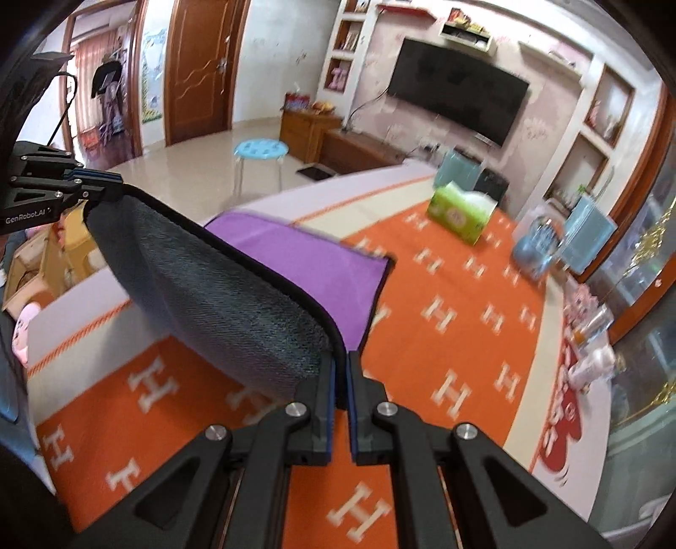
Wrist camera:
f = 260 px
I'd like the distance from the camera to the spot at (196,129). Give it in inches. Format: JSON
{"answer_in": 95.8}
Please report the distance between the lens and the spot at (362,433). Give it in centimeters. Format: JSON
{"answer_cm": 6.9}
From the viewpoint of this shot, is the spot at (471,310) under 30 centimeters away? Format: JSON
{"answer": false}
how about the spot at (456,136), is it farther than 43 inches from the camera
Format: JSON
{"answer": true}
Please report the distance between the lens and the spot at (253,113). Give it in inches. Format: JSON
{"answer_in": 112.2}
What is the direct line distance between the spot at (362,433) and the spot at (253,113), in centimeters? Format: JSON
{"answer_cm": 392.6}
